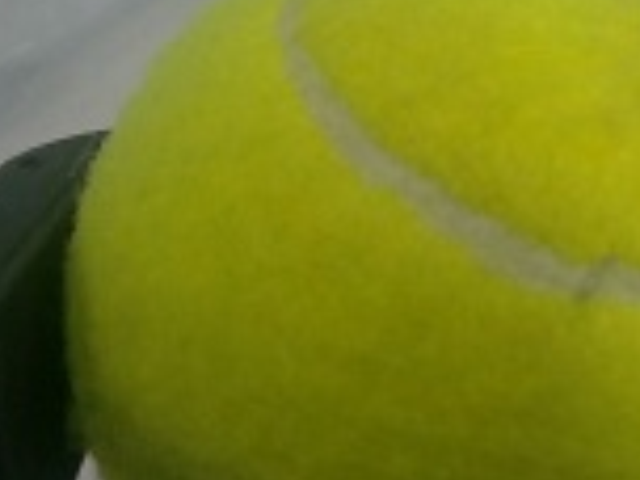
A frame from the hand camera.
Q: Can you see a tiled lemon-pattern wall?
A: no
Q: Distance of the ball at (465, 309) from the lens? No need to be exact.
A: 6 cm
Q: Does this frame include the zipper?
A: no
